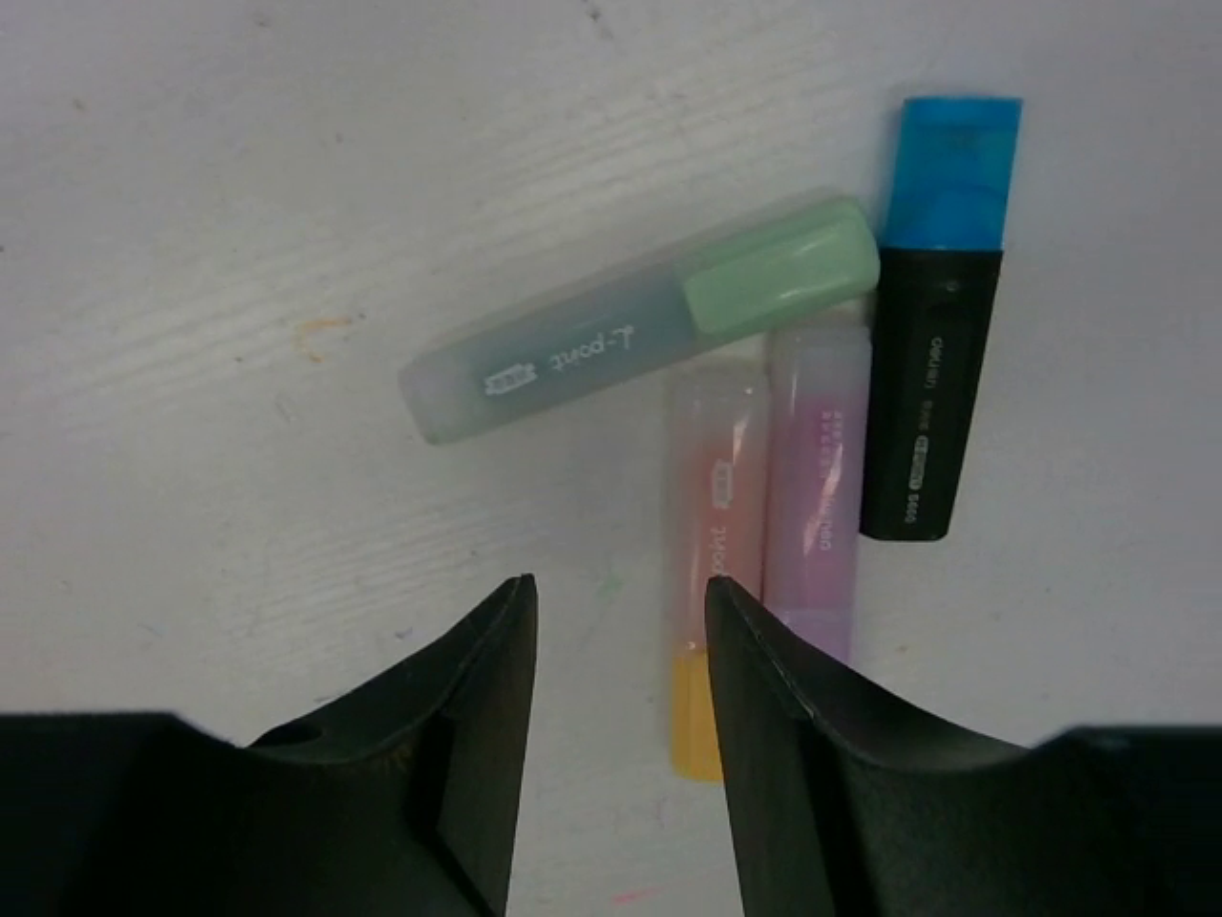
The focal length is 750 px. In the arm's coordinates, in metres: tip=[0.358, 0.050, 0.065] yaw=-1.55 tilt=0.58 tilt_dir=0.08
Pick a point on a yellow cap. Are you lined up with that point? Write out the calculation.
Yellow cap: at (694, 726)
Where the gripper would land: (629, 478)
Error right in the picture ≈ 0.019 m
Error up in the picture ≈ -0.065 m
Picture right, in the arm's axes = (cos(yaw), sin(yaw)) = (cos(-1.55), sin(-1.55)) = (0.021, -1.000)
Picture up, in the arm's axes = (-sin(yaw), cos(yaw)) = (1.000, 0.021)
Move = error right · picture right + error up · picture up = 0.019 · (0.021, -1.000) + (-0.065) · (1.000, 0.021) = (-0.065, -0.020) m
Goal = tip + move = (0.358, 0.050) + (-0.065, -0.020) = (0.293, 0.030) m
Length of the move = √((-0.065)² + (-0.020)²) = 0.068 m
Lined up (within 0.02 m)? 0.068 ≥ 0.02, so no
